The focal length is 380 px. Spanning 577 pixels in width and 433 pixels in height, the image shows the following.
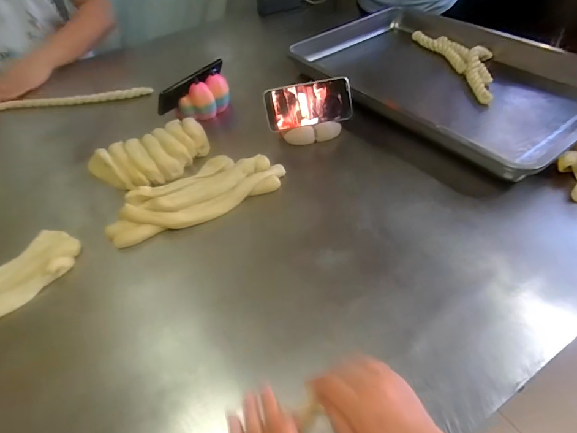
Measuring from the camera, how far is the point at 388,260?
499 mm

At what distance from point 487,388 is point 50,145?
2.752ft

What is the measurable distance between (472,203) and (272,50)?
91.1 cm

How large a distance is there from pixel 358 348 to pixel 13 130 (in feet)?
2.67

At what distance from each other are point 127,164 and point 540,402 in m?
1.46

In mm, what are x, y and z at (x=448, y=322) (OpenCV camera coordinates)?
(183, 121, 439)

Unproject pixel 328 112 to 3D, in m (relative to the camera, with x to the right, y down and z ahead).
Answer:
(0.072, -0.190, 0.700)

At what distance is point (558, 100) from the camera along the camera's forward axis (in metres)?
0.73

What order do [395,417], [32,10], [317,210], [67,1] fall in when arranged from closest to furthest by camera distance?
[395,417]
[317,210]
[32,10]
[67,1]

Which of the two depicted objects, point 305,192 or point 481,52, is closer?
point 305,192

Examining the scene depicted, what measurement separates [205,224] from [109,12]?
85.0cm

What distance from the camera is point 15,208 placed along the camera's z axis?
0.64m

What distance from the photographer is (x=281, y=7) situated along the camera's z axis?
3.677 feet

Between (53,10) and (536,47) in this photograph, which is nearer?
(536,47)

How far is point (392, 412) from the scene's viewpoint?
12.54 inches

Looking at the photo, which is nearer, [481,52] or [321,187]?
[321,187]

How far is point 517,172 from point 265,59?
0.92 meters

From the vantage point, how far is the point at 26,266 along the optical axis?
51.1 centimetres

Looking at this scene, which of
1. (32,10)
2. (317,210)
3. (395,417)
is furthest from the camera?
(32,10)

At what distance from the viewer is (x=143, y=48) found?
1.12 m

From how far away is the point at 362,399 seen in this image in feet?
1.06

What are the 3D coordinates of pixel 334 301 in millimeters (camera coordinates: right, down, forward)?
(57, 104, 469)

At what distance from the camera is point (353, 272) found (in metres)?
0.49
